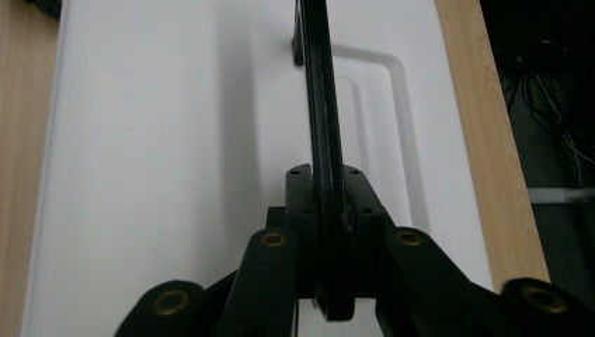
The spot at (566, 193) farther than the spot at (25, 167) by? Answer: approximately 44.4 in
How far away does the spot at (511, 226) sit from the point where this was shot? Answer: approximately 14.0 in
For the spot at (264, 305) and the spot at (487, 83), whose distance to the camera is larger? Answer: the spot at (487, 83)
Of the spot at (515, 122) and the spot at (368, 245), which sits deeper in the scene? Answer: the spot at (515, 122)
